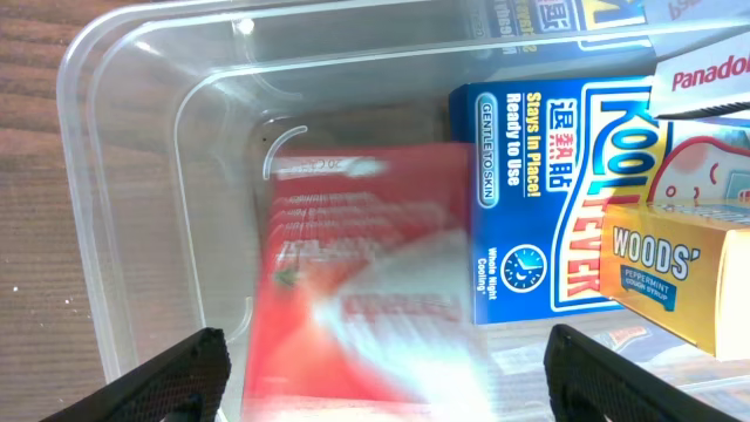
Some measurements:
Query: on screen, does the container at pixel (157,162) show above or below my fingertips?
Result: above
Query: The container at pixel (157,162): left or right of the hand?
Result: left
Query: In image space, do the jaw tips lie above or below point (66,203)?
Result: below
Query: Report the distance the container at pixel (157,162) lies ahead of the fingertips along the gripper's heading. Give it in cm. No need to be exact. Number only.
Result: 10
